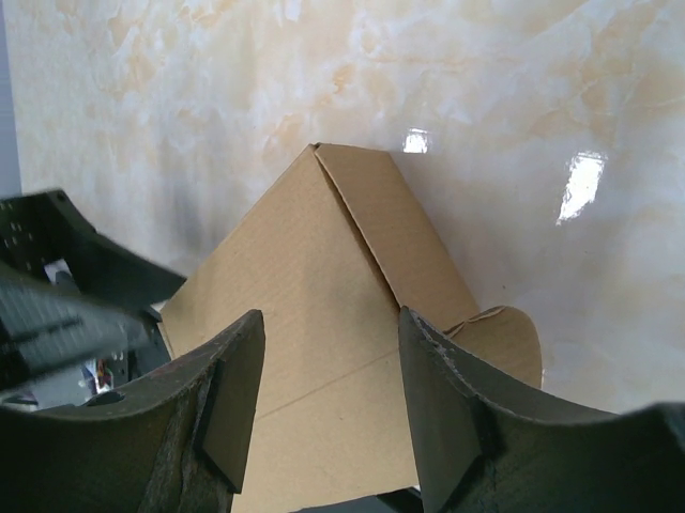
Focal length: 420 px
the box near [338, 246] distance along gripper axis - 30 mm
